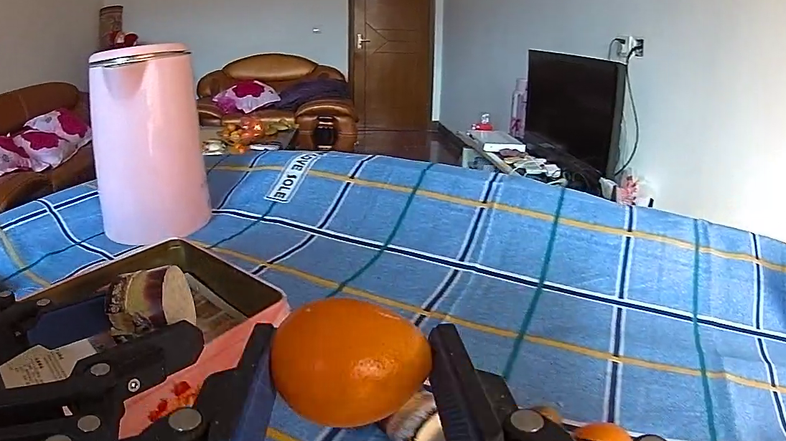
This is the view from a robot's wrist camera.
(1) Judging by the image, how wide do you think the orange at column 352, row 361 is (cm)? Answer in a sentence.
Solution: A grasp on the orange at column 352, row 361 requires a jaw opening of about 4 centimetres.
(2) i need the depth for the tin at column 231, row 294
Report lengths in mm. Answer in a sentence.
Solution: The tin at column 231, row 294 sits 340 millimetres from the camera.
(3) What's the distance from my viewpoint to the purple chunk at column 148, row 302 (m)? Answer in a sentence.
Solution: Relative to the camera, the purple chunk at column 148, row 302 sits at a depth of 0.16 metres.
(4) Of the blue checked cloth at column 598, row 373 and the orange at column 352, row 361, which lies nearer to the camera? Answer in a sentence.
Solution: Between the blue checked cloth at column 598, row 373 and the orange at column 352, row 361, the lens is nearest to the orange.
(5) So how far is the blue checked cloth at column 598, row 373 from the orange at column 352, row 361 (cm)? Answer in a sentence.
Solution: The blue checked cloth at column 598, row 373 and the orange at column 352, row 361 are 25 centimetres apart.
